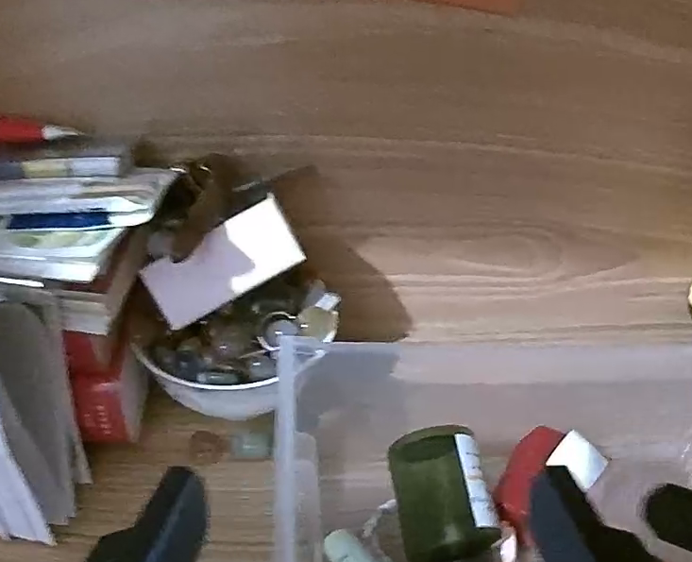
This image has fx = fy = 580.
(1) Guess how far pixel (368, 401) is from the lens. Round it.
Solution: 10 inches.
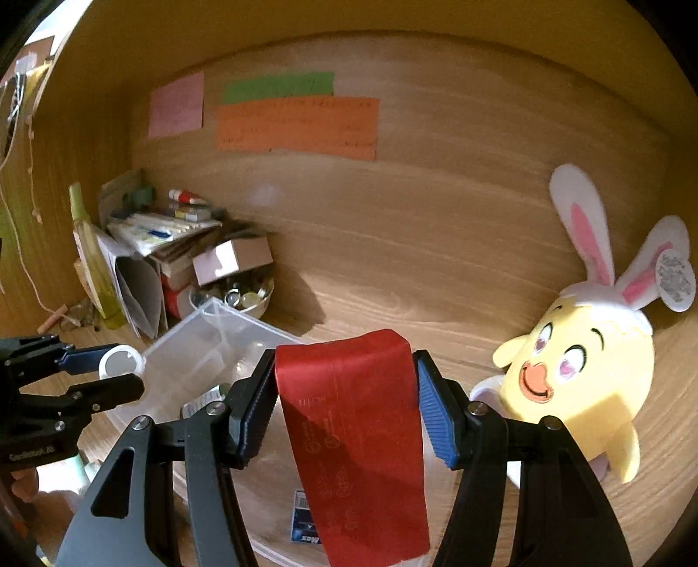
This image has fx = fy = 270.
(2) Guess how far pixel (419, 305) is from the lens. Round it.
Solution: 12 inches.
